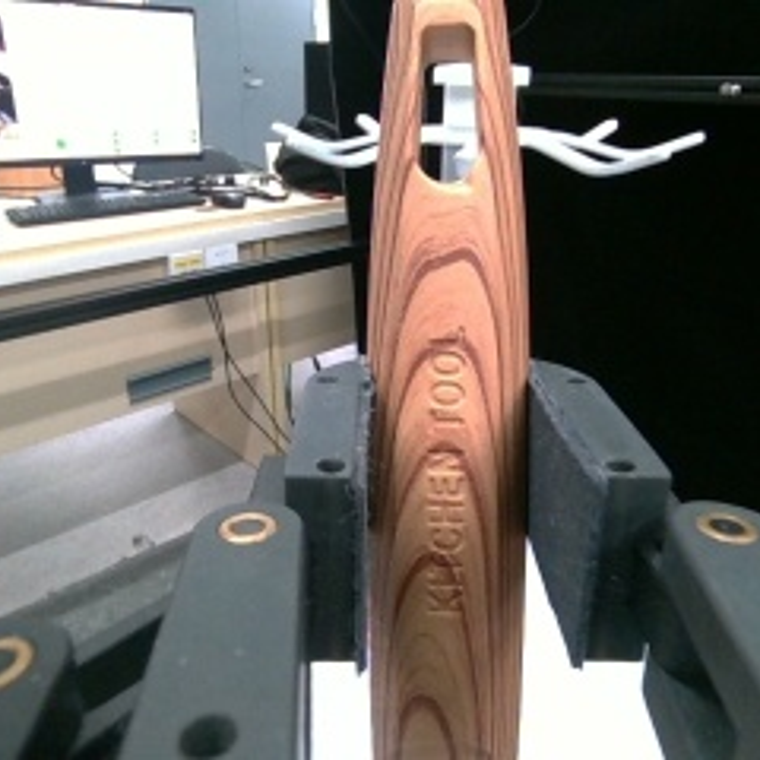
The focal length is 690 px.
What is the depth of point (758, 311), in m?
1.096
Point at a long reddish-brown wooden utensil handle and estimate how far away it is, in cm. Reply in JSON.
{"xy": [444, 429], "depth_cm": 9.6}
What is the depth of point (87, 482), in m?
1.942
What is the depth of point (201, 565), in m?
0.064
